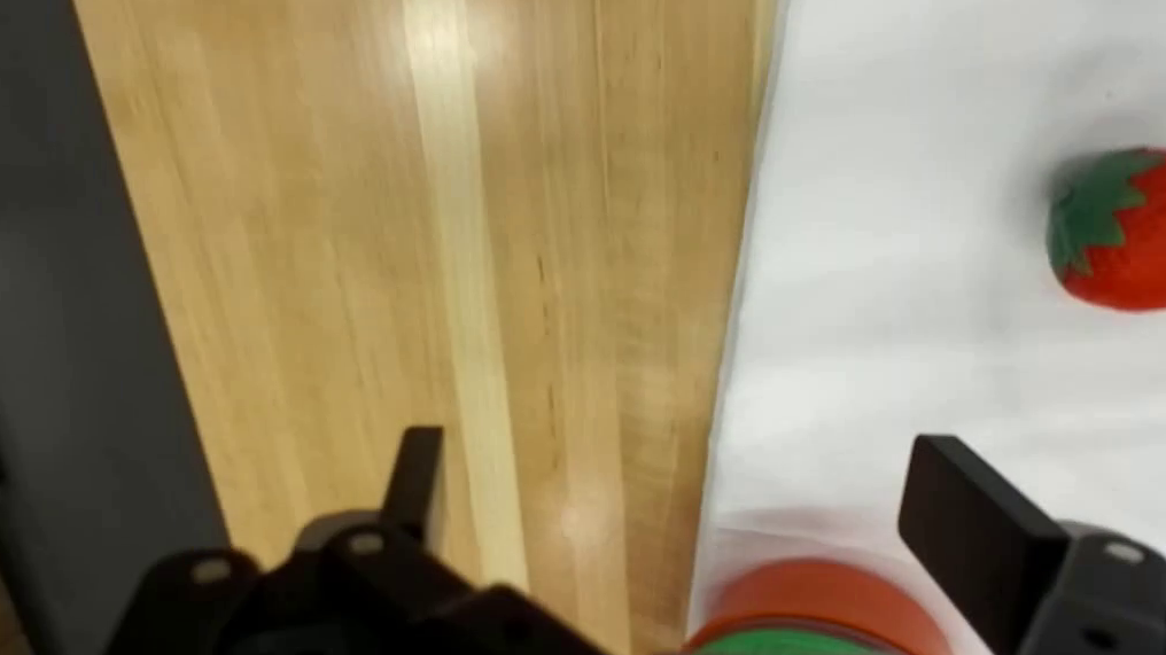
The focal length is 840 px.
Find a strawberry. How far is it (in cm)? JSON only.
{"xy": [1157, 235], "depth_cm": 22.6}
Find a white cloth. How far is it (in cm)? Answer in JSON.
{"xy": [916, 337], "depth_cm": 29.8}
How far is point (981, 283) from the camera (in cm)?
28.2
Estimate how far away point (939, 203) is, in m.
0.28
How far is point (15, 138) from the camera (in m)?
1.81
